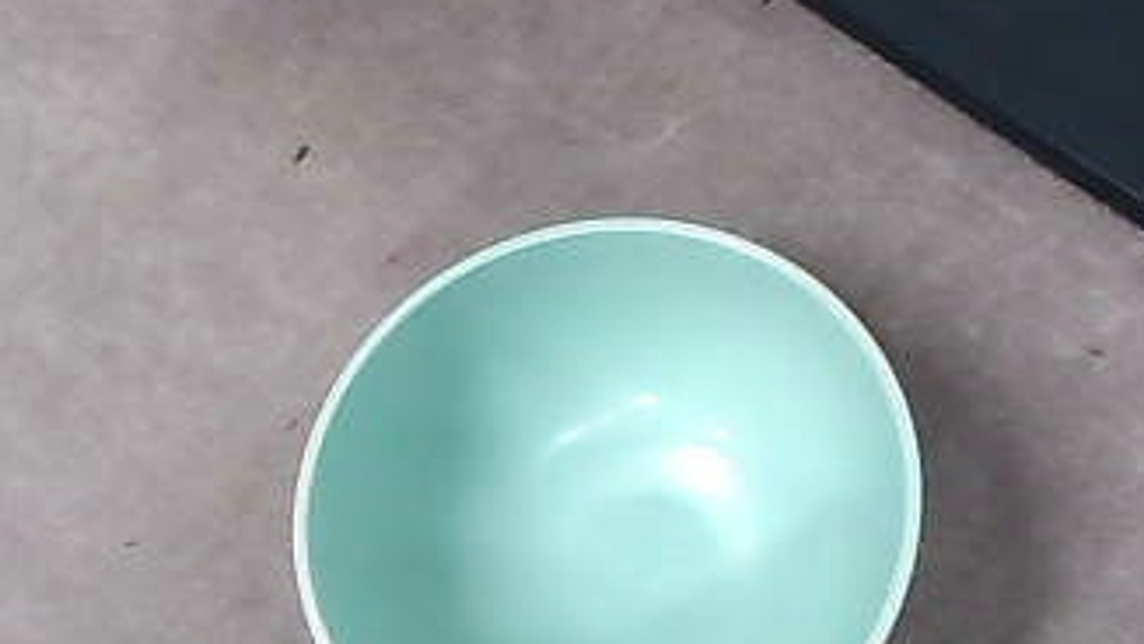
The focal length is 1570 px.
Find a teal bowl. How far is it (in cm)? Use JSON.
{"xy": [606, 519], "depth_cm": 35.7}
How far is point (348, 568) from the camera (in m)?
0.339
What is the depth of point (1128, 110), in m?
0.345
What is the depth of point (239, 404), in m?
0.396
